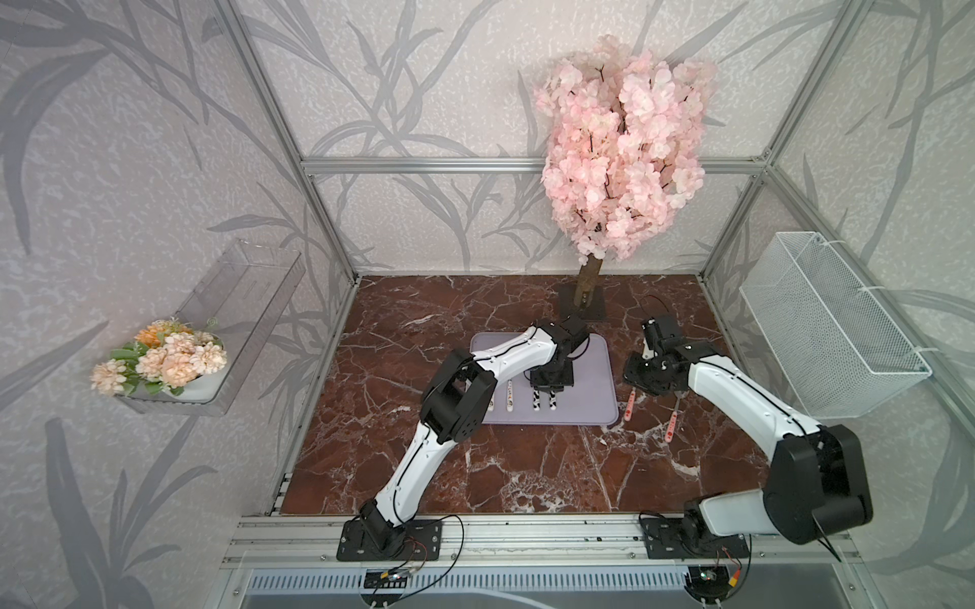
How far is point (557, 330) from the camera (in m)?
0.742
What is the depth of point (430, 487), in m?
0.820
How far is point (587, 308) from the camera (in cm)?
113.3
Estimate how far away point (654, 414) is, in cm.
92.1
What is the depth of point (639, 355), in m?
0.804
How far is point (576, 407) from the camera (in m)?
0.926
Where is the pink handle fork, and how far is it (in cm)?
(627, 417), 91.0 cm
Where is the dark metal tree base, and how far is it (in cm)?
(569, 310), 113.1 cm
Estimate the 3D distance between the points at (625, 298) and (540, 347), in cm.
58.9
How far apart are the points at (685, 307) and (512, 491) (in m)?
0.746
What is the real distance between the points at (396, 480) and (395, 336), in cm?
51.4
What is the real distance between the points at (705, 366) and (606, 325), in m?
0.518
